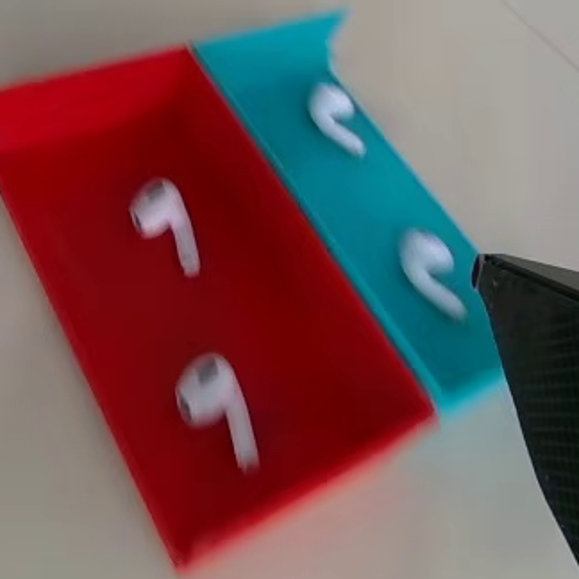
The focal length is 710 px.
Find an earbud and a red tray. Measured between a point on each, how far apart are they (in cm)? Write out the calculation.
Earbud: at (209, 395), depth ≈ 21.7 cm
Red tray: at (79, 247), depth ≈ 25.4 cm
Difference across the image ≈ 6.4 cm
Depth difference = 25.4 - 21.7 = 3.7 cm
Total distance = √(difference across the image² + depth difference²) = √(6.4² + 3.7²) = 7.4 cm
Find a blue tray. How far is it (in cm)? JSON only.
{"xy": [361, 202], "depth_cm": 28.7}
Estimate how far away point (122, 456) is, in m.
0.220
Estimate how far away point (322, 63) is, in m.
0.323
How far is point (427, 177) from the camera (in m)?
0.316
